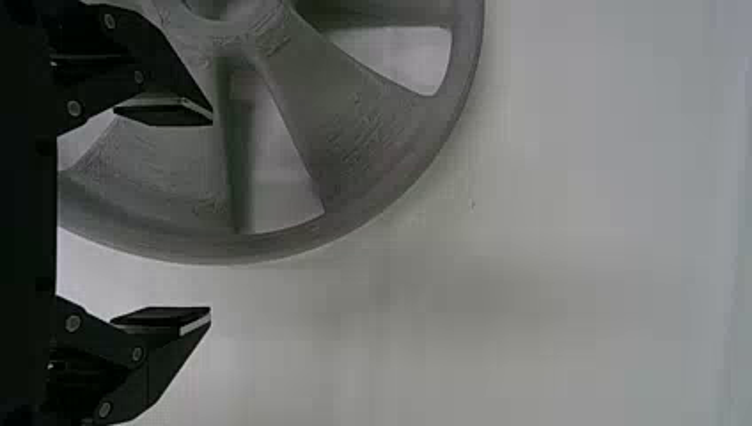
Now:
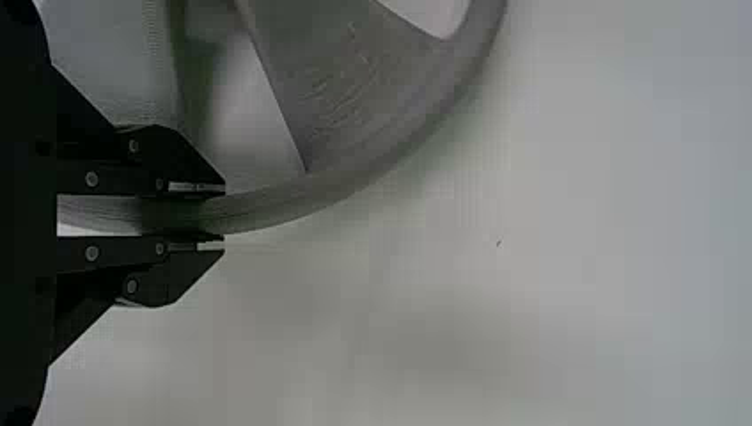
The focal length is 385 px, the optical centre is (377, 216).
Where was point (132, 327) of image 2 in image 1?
[210, 334]
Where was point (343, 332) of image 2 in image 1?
[367, 302]
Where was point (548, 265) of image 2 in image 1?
[517, 213]
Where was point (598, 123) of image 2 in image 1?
[534, 88]
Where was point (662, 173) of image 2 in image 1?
[595, 116]
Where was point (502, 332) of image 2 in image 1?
[491, 274]
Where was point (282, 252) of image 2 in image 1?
[307, 253]
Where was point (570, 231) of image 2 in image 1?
[528, 182]
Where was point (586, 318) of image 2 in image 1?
[556, 247]
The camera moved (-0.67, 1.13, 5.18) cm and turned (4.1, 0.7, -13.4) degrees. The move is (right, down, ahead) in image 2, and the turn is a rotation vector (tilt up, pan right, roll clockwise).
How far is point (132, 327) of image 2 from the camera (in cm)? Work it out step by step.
In image 1: (210, 334)
Lens distortion: small
Without the rotation = (210, 334) rotated by (-4.1, -0.7, 13.4) degrees = (174, 321)
Disparity in x = 174 − 132 = 42 px
Pixels from centre = 174 − 377 = -203 px
Depth = (focal length × move right − pixels from centre × move ahead) / disparity = (385 × (-0.67) − (-203) × 5.18) / 42 = (-257.95 − (-1051.54)) / 42 = 793.59 / 42 = 18.9 cm
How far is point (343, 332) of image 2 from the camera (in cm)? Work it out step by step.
In image 1: (367, 302)
Lens distortion: small
Without the rotation = (367, 302) rotated by (-4.1, -0.7, 13.4) degrees = (339, 326)
Disparity in y = 326 − 332 = -6 px, too small to triangulate
Estimated depth ≈ 19.8 cm
